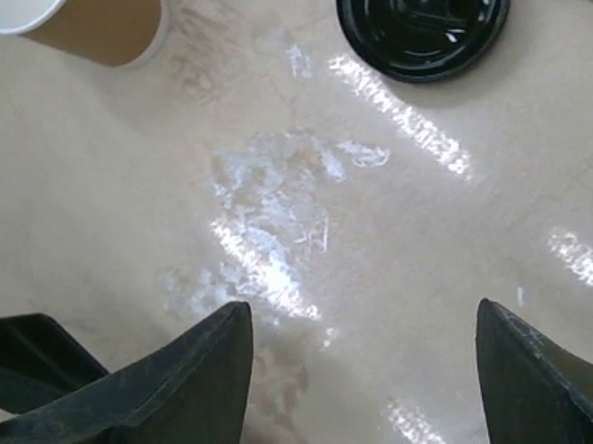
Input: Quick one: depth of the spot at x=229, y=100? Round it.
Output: It's roughly 40cm from the lens.
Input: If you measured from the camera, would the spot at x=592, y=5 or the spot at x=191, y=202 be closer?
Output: the spot at x=592, y=5
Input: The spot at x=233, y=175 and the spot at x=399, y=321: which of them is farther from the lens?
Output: Looks like the spot at x=233, y=175.
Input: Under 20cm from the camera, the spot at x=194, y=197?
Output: No.
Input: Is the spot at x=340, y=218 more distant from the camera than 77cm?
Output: No.
